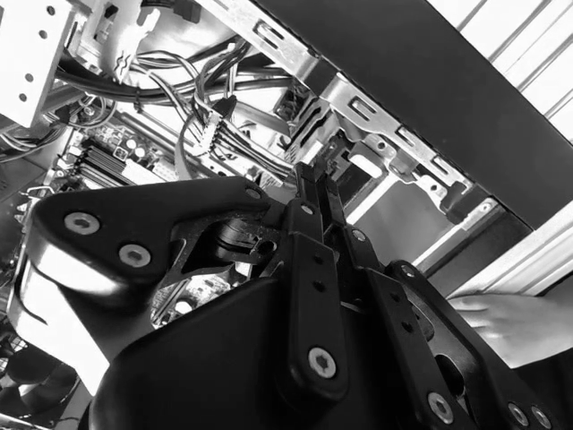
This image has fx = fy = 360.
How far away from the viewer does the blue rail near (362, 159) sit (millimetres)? Approximately 166 mm.
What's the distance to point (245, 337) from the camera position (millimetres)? Approximately 71 mm.
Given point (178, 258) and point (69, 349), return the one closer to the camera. Point (69, 349).
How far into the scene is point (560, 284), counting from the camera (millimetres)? Approximately 415 mm.
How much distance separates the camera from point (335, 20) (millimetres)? Approximately 129 mm.
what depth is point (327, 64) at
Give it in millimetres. Approximately 140 mm.
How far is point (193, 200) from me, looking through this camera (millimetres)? Approximately 96 mm.
